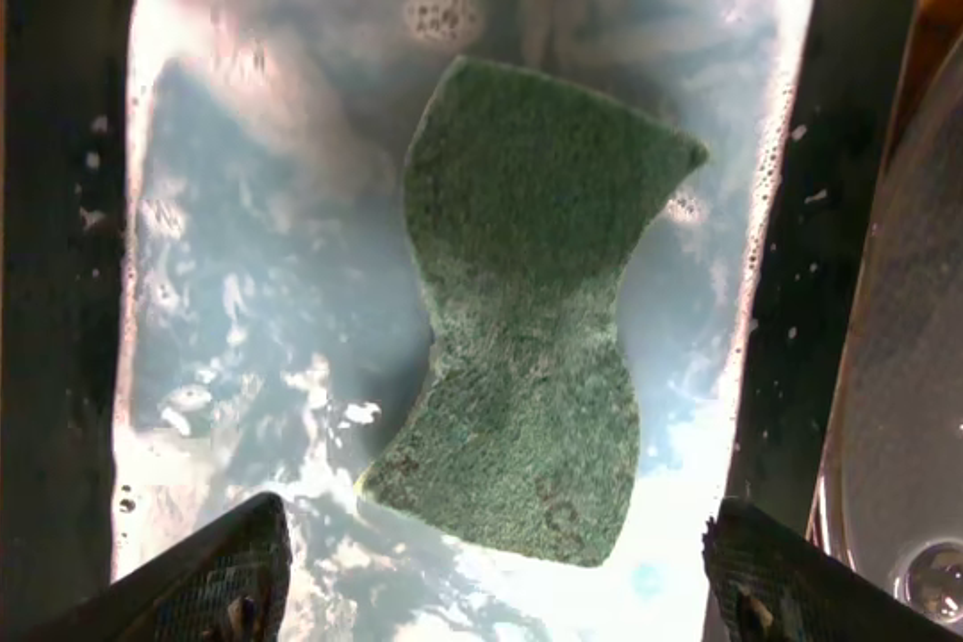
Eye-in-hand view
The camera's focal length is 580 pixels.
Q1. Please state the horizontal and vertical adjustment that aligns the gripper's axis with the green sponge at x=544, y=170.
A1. Right 1.1 cm, then up 4.5 cm.

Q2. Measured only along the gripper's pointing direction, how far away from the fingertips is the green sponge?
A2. 6.3 cm.

